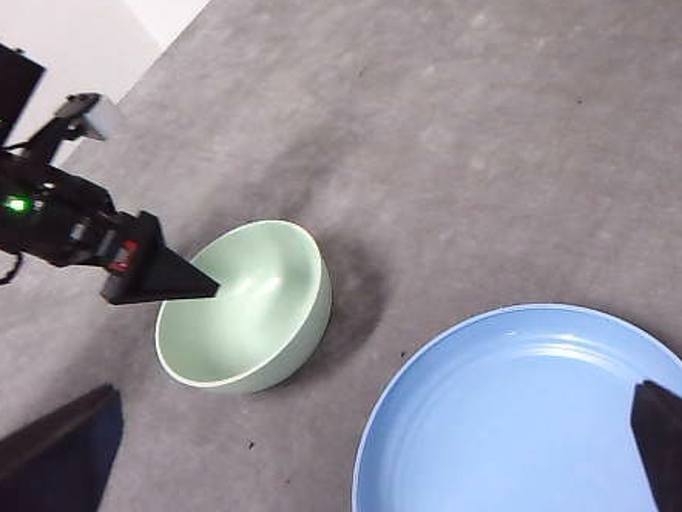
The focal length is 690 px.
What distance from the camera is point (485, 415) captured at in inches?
16.12

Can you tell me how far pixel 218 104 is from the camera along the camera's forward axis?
2.494 ft

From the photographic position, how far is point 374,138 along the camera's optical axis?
2.008 feet

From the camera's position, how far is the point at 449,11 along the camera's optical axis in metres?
0.670

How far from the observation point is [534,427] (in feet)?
1.297

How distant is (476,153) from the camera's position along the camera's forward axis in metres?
0.544

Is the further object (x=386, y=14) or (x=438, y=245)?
(x=386, y=14)

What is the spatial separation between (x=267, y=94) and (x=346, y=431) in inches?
15.87

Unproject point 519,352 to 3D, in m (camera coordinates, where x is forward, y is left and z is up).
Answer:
(0.419, -0.108, -0.059)

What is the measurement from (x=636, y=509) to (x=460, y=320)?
158mm

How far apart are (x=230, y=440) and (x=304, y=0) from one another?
1.748ft

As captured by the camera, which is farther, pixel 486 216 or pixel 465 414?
pixel 486 216

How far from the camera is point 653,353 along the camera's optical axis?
0.367m

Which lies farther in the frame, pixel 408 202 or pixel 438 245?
pixel 408 202

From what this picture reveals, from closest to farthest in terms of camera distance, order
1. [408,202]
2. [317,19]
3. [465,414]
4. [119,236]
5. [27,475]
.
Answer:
[27,475], [465,414], [119,236], [408,202], [317,19]

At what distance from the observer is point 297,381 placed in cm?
49.5

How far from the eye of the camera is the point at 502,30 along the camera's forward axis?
0.617 m

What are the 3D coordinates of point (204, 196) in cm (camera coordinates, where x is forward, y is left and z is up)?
(67.5, 13.1, 5.7)

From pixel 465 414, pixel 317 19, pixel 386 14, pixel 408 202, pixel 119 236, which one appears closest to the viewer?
pixel 465 414

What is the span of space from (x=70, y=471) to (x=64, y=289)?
0.621 metres

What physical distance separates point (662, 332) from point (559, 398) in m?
0.071

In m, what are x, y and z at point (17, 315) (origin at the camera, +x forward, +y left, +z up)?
(0.697, 0.313, -0.057)

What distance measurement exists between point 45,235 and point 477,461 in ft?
0.953
